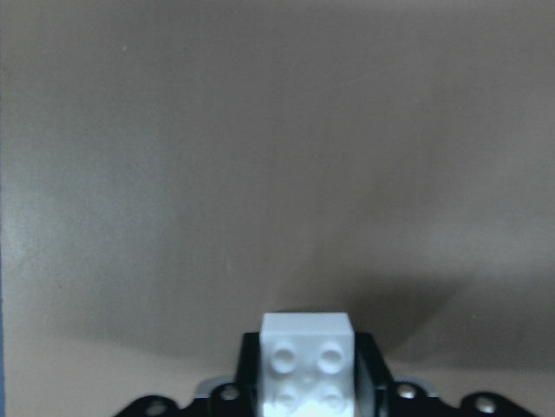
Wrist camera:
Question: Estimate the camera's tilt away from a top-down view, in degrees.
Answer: Roughly 7 deg.

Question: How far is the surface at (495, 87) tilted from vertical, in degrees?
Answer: Roughly 90 deg.

